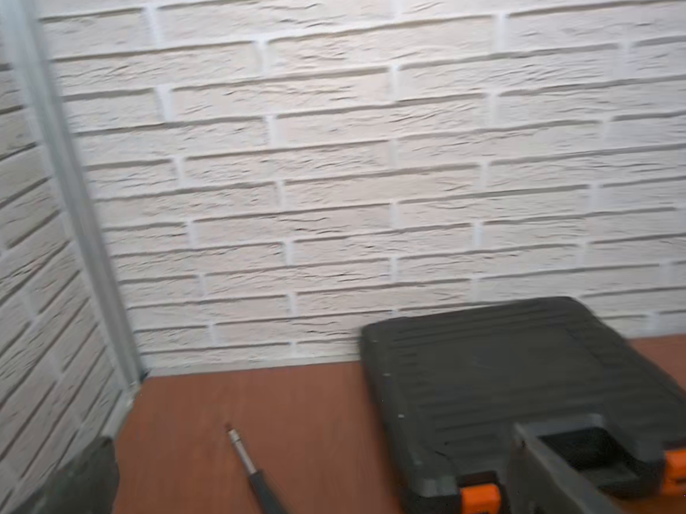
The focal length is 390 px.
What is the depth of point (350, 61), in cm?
54.2
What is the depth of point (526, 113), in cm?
57.2
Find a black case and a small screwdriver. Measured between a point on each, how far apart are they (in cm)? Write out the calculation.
Black case: at (469, 373), depth: about 51.0 cm
Small screwdriver: at (274, 511), depth: about 44.3 cm
Offset in the image plane: about 27.4 cm
Depth offset = 51.0 - 44.3 = 6.7 cm
Straight-line distance = sqrt(offset in the image plane^2 + depth offset^2) = sqrt(27.4^2 + 6.7^2) = 28.2 cm
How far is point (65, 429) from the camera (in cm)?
50.9
